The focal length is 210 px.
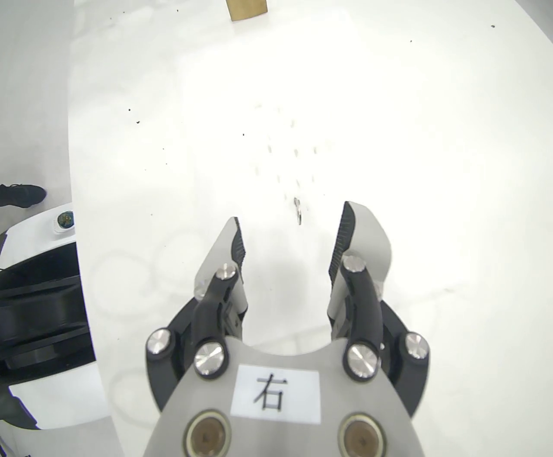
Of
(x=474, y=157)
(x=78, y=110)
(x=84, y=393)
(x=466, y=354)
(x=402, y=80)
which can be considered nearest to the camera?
(x=466, y=354)

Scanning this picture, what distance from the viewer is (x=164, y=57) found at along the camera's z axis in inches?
9.24

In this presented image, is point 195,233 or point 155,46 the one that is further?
point 155,46

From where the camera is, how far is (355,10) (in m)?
0.218

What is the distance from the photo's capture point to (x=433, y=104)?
185mm

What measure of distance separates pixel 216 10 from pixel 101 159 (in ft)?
0.763

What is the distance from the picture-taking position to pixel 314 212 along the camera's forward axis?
17.5 centimetres

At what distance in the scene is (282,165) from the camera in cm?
18.6

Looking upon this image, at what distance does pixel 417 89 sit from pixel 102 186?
0.334 m

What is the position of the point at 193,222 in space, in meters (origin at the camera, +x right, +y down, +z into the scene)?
(-0.080, 0.004, 0.185)

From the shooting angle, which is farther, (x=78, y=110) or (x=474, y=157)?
(x=78, y=110)

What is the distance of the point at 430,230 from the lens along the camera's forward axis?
0.537 ft

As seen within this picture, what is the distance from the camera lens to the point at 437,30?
0.664 feet

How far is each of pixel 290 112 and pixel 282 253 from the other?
13.5 cm

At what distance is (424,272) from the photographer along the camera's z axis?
158 millimetres

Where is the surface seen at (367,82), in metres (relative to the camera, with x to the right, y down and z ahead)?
(0.083, -0.132, 0.196)

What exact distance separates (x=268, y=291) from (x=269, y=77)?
210 millimetres

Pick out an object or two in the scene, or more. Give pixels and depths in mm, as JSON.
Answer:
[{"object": "key", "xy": [299, 212], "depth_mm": 176}]
